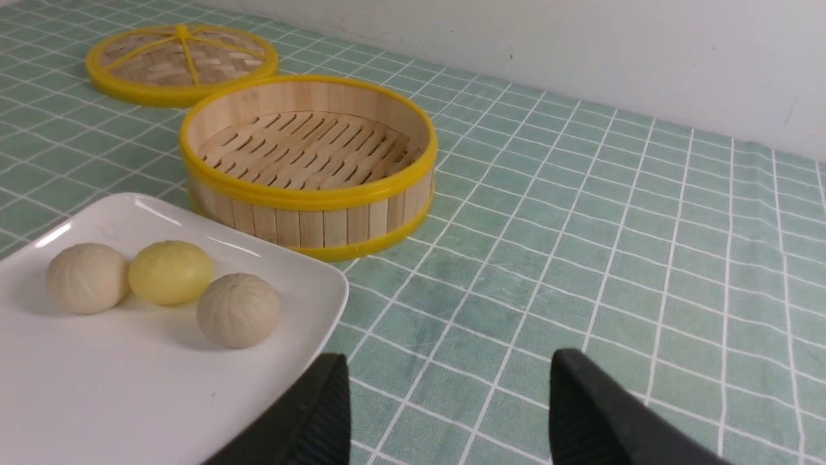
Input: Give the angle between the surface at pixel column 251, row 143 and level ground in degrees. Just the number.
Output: 3
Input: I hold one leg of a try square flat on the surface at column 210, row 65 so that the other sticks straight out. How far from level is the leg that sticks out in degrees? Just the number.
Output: 76
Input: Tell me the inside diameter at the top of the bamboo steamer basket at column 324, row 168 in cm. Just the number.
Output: 21.1
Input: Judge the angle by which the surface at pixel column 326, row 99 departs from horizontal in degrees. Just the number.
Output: 88
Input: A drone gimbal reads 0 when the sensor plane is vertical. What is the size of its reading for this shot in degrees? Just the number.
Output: 37
